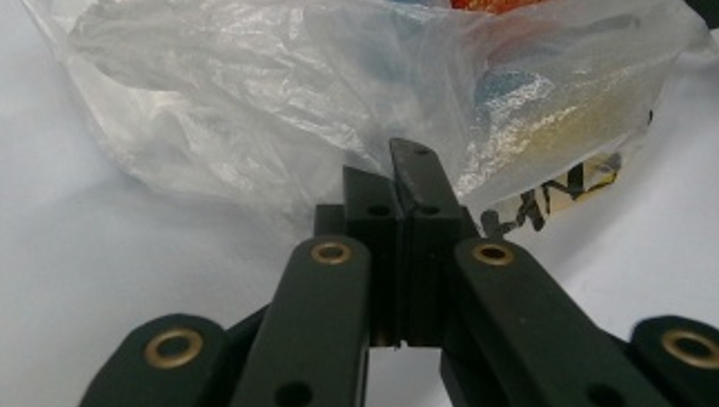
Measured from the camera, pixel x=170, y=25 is 12.5 cm away.
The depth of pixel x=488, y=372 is 6.9 cm.
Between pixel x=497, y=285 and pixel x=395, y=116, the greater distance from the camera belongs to pixel x=395, y=116.
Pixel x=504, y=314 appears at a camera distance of 6.3 cm.
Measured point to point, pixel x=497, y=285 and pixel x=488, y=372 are 1.2 cm apart.
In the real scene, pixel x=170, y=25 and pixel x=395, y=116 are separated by 6.5 cm, point to point.
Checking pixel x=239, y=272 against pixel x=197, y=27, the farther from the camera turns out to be pixel x=239, y=272.
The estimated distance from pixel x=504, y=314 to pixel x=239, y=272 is 11.7 cm.
